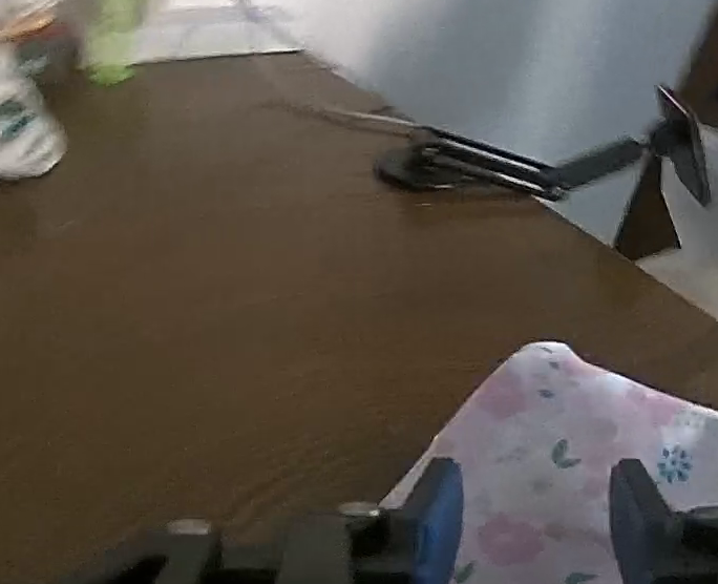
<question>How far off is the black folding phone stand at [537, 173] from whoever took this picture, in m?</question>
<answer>0.532 m, roughly.</answer>
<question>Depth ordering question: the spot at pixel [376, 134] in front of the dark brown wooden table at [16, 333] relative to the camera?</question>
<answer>Nope.</answer>
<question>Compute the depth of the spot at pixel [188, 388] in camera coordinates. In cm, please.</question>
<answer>Depth: 31.2 cm.</answer>
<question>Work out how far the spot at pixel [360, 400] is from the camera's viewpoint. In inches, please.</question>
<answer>Close to 12.6 in.</answer>
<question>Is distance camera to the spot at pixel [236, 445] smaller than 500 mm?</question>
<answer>Yep.</answer>
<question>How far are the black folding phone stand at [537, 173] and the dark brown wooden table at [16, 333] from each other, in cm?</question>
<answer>About 36.0 cm apart.</answer>
